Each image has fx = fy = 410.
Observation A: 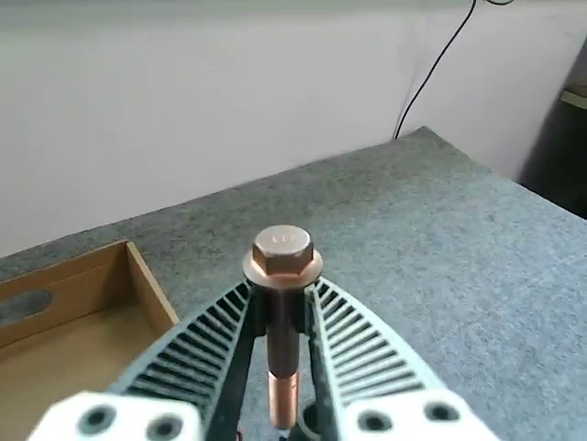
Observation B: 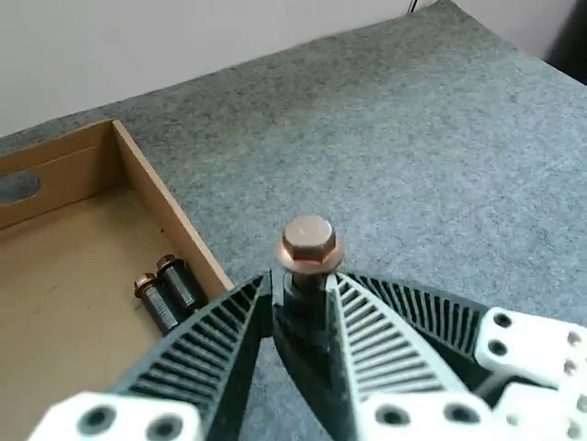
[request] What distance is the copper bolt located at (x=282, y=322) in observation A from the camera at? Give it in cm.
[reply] 11.4 centimetres
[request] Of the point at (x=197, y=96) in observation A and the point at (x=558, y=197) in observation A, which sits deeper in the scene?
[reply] The point at (x=558, y=197) in observation A
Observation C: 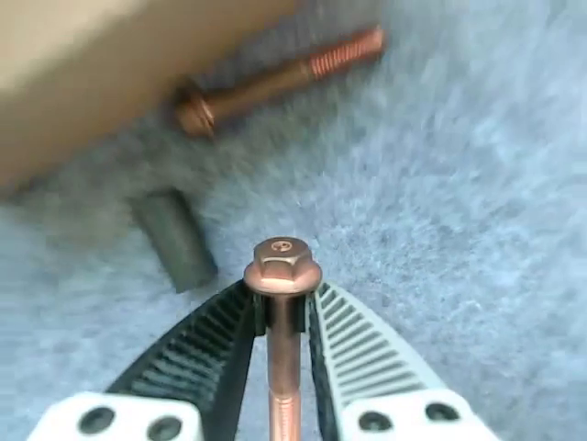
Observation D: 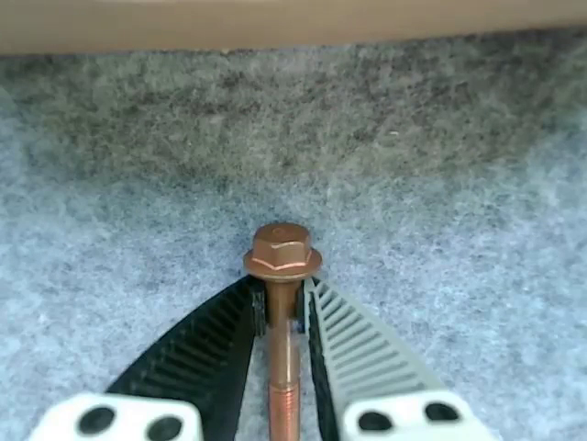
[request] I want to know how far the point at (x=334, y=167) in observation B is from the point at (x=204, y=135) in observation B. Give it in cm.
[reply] 12.9 centimetres
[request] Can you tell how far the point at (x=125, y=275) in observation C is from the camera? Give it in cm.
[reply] 15.6 centimetres
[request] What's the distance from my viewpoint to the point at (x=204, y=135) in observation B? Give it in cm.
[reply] 40.3 centimetres
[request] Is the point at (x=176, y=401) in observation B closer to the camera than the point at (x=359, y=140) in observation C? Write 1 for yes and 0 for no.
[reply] 1
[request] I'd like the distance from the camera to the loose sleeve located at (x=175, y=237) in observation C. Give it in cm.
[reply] 13.9 centimetres
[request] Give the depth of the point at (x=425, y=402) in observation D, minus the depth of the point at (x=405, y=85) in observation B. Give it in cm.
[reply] -40.7 centimetres
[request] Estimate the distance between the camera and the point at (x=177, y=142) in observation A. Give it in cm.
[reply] 43.4 centimetres
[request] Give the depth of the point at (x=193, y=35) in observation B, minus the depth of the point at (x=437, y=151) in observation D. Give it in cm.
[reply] 31.1 centimetres
